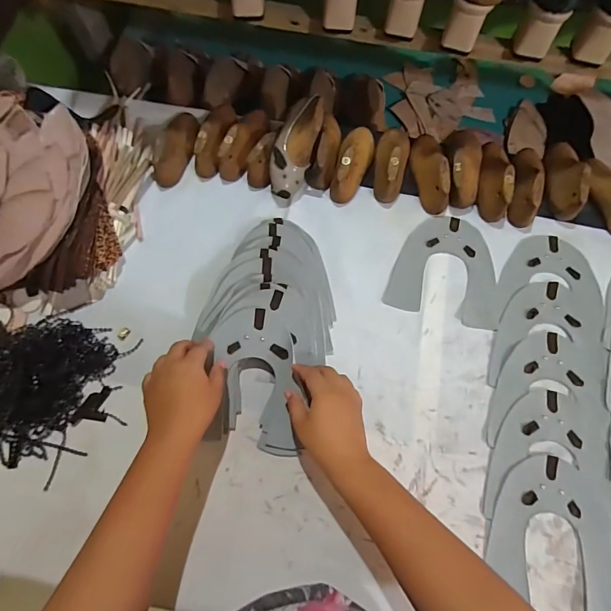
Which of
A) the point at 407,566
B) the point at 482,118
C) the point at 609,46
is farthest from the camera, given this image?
the point at 482,118

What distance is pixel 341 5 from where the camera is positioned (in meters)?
0.529

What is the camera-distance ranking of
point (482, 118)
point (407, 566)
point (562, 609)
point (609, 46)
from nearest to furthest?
1. point (407, 566)
2. point (562, 609)
3. point (609, 46)
4. point (482, 118)

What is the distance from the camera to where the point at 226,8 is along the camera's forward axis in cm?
59.0

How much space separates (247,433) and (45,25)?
3.378 feet

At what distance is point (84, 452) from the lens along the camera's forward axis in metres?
0.464

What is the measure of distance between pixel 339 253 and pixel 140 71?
57.8 cm

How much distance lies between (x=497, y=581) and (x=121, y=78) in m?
0.905

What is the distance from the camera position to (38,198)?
467 millimetres

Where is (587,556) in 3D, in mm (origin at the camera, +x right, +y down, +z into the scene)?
(316, 280, 428)

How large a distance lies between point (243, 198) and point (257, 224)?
55 millimetres

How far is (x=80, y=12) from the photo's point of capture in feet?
2.338

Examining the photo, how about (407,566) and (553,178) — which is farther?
(553,178)

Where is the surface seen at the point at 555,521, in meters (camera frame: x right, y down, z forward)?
(0.290, 0.251, 0.444)

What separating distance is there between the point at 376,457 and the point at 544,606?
0.229 m

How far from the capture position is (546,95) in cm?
84.1

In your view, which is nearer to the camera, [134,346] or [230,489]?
[230,489]

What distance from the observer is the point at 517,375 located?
1.634 ft

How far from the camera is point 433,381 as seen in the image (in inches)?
19.58

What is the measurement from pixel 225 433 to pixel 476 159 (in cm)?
52.9

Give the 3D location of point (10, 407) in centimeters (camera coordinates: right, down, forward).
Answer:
(-35.1, 12.2, 45.5)

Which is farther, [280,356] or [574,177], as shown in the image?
[574,177]

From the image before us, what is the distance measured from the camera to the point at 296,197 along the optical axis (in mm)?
591
